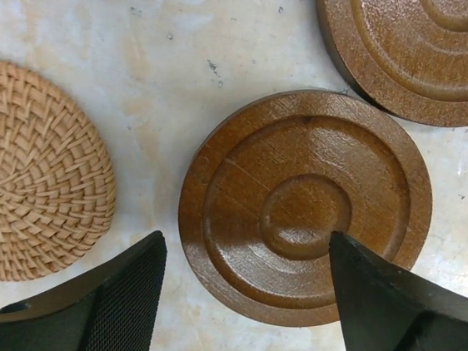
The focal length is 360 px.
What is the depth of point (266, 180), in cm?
15.0
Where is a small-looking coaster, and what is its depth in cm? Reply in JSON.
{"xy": [2, 174], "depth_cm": 14.9}
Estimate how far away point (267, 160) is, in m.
0.147
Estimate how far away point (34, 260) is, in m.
0.164
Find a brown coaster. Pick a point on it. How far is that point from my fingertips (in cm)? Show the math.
Where the fingertips would meet: at (247, 241), depth ≈ 14.9 cm
Brown coaster: at (306, 170), depth ≈ 14.9 cm
Forward = object depth - fingertip depth = 14.9 - 14.9 = 0.0 cm
Right of the fingertips ≈ 2.5 cm
Down from the fingertips ≈ -2.9 cm
Total distance = √(forward² + right² + down²) = √(0.0² + 2.5² + (-2.9)²) = 3.8 cm
